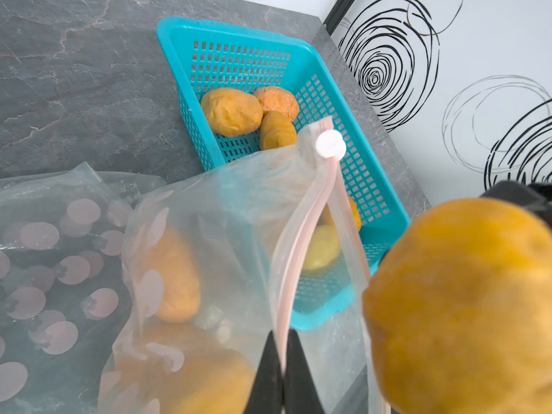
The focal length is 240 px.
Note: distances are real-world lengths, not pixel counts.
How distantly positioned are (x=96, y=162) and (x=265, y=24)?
0.480 metres

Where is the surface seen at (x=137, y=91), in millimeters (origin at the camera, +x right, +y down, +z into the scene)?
(-191, -150, 339)

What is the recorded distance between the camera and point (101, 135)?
11.58 inches

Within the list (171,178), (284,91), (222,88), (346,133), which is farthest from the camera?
(284,91)

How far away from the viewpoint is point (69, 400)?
0.667ft

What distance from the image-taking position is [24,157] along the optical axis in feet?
0.816

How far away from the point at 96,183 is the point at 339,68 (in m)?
0.632

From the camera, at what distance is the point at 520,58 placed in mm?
484

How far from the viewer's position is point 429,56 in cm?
59.5

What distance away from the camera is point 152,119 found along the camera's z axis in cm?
33.4

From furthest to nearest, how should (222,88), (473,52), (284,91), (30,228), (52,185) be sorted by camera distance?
(473,52)
(284,91)
(222,88)
(52,185)
(30,228)

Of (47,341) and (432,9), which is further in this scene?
(432,9)

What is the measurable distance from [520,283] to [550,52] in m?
0.680

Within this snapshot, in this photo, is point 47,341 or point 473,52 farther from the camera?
point 473,52

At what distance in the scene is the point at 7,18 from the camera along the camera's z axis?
293mm

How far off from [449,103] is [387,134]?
0.150 meters

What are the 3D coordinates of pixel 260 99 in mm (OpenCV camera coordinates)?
(-24, -160, 388)

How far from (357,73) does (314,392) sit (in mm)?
835

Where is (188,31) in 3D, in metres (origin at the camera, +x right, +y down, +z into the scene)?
(-0.103, -0.194, 0.288)

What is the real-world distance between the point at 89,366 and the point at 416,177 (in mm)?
773

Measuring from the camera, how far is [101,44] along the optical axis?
33.9cm

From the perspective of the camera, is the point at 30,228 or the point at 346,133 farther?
the point at 346,133

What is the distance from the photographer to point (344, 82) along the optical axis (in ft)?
2.102
